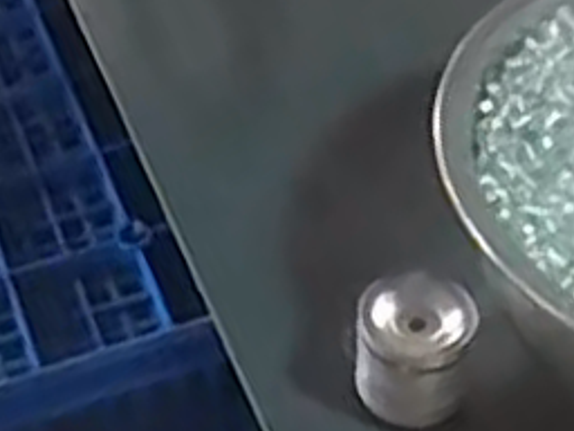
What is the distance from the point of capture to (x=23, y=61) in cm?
86.9

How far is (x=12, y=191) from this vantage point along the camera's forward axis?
2.546ft

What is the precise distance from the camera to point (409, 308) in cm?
43.0

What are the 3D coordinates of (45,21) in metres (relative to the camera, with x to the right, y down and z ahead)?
(-0.153, -0.123, 0.897)

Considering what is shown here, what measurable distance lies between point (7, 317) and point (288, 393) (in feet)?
0.970

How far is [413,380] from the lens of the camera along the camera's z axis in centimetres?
41.9

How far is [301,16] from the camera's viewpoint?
23.18 inches

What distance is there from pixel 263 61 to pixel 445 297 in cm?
18.2

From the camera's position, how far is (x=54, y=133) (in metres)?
0.807

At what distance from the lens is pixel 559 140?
1.448 feet

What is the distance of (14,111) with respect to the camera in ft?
2.741

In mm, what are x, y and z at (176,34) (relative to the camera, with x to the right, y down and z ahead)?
(-46, -74, 579)

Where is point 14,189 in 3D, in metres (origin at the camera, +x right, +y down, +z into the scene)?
(-0.150, -0.014, 0.776)

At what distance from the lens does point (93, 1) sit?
581mm
